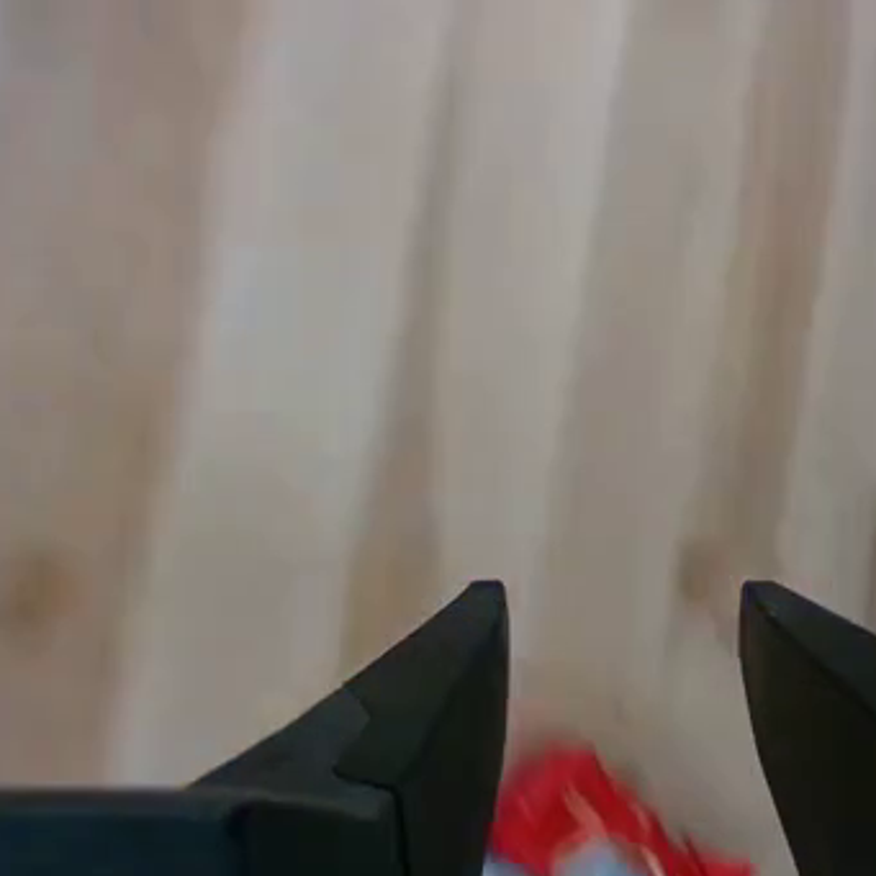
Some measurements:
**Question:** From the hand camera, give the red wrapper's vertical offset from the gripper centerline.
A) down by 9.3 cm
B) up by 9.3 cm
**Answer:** A

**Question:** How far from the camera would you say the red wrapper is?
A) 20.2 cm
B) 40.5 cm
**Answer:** A

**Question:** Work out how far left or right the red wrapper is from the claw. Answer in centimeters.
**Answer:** Left by 0.6 cm.

